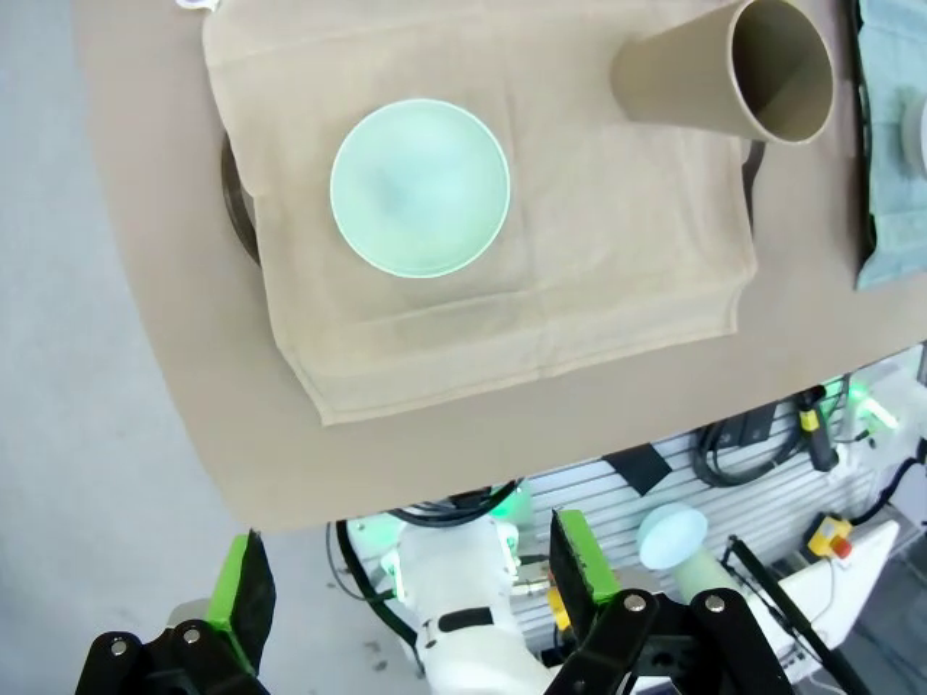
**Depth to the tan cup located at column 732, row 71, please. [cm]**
~20.7 cm

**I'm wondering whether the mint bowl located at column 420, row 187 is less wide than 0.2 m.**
Yep

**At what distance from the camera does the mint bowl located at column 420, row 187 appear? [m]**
~0.328 m

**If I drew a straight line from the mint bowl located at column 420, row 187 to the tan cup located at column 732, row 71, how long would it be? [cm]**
~20.2 cm

